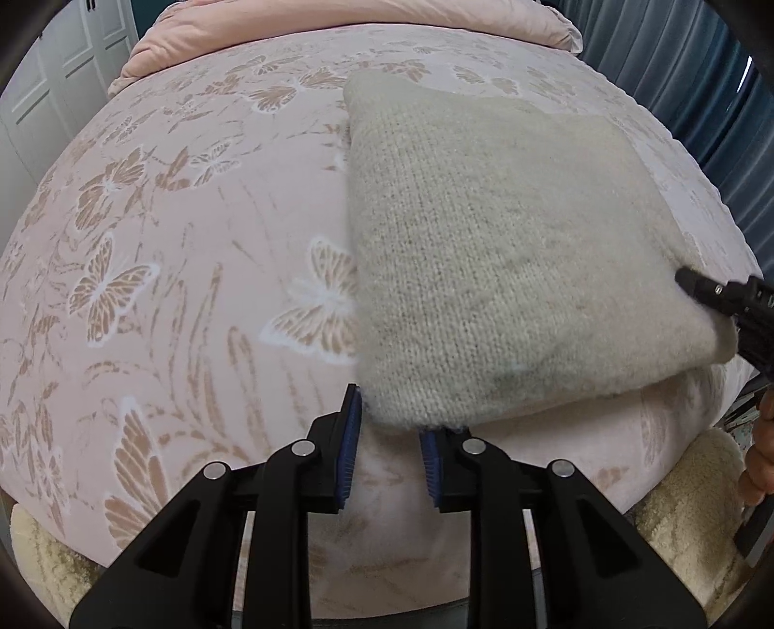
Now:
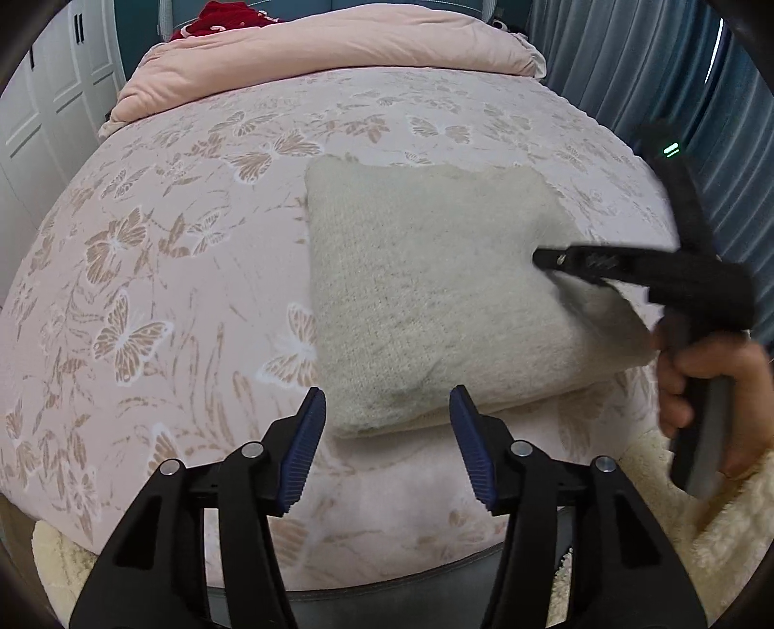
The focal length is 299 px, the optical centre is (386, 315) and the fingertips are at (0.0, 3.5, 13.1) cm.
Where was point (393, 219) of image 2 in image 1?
[478, 128]
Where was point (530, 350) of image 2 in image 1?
[655, 326]
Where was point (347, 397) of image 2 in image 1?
[417, 378]
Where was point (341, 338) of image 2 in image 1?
[411, 277]
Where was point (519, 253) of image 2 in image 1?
[624, 205]
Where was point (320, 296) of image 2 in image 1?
[371, 213]
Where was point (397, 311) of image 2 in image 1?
[504, 245]
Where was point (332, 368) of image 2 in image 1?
[391, 328]
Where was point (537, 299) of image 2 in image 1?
[655, 262]
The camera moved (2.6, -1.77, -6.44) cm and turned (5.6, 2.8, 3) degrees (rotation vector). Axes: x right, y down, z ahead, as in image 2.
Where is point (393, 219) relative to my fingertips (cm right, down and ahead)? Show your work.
Same point in image 1: (478, 128)
Lens distortion: too large to triangulate
Estimated depth ≈ 22.5 cm
Right of the camera ≈ 0.5 cm
Down from the camera ≈ -7.5 cm
From the fingertips = (right, down, depth) - fingertips = (0.5, -7.5, 22.5) - (0.0, 3.5, 13.1) = (0.5, -11.0, 9.4) cm
Would closing now pinch that exact spot? no
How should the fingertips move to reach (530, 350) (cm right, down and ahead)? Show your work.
Same point in image 1: (655, 326)
Lens distortion: too large to triangulate
Estimated depth ≈ 16.9 cm
Right of the camera ≈ 8.9 cm
Down from the camera ≈ 2.1 cm
From the fingertips = (right, down, depth) - fingertips = (8.9, 2.1, 16.9) - (0.0, 3.5, 13.1) = (8.9, -1.4, 3.8) cm
Would closing now pinch that exact spot? no
